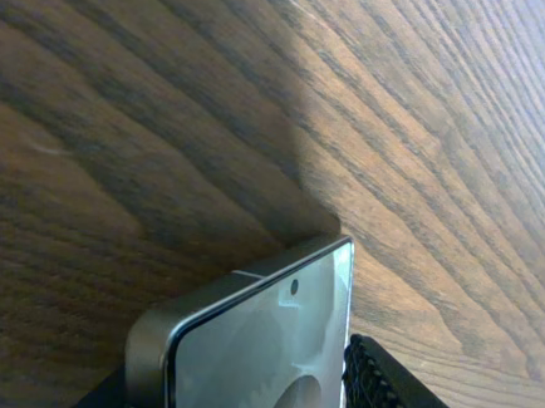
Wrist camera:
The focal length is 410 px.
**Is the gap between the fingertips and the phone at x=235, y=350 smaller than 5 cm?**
Yes

